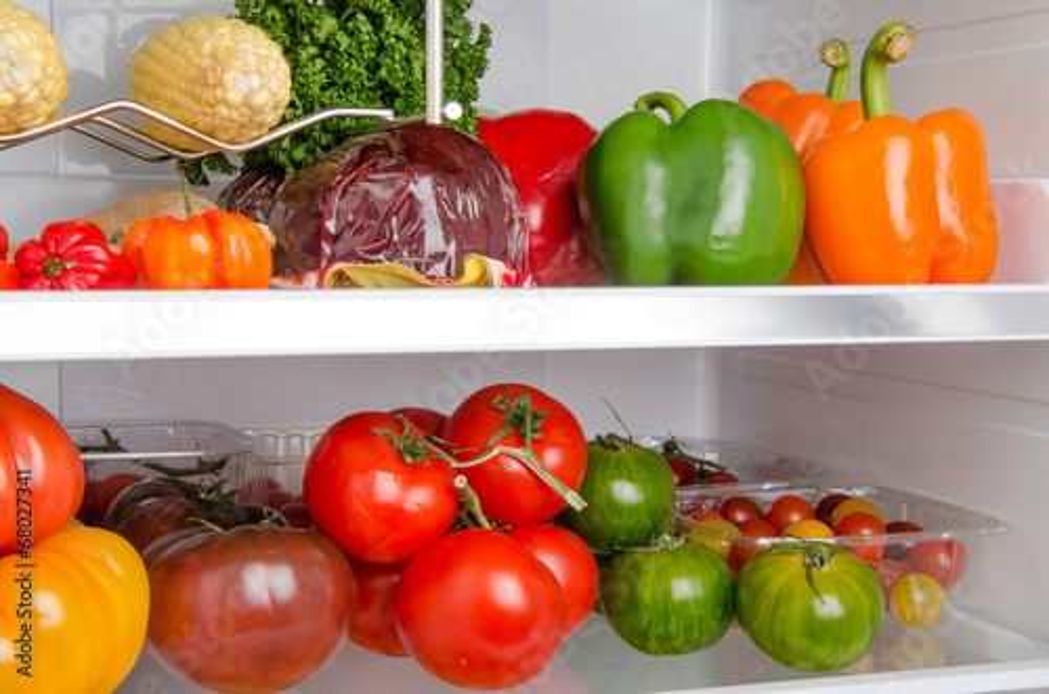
### For a 13 centimeters opening, is the orange bell pepper at <901, 189> narrow enough?
A. Yes B. No
A

### what is distance between the green bell pepper at <693, 196> and the clear plastic container at <888, 550>
A. 6.8 centimeters B. 4.2 centimeters C. 18.1 centimeters D. 11.1 centimeters
C

### The corn on the cob at <210, 80> — how wide is it in reality?
A. 2.9 centimeters B. 5.9 centimeters C. 4.1 centimeters D. 8.5 centimeters
B

### open gripper how much for the green bell pepper at <693, 196>?
A. 62.7 centimeters B. 18.6 centimeters C. 10.1 centimeters D. 34.1 centimeters
C

### How long is the plastic wrap on cabbage?
A. 22.8 centimeters B. 10.8 centimeters C. 48.1 centimeters
B

